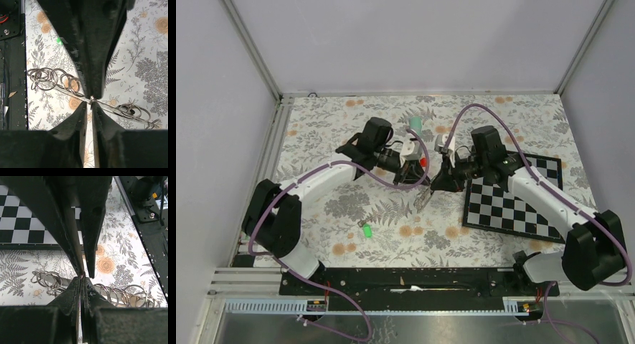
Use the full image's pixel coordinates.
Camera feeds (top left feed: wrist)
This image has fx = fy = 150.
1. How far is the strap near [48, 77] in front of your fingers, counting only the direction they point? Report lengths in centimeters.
I'd say 16.3 cm.
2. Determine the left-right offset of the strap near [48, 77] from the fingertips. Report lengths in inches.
About 3.8 in to the left, I think.
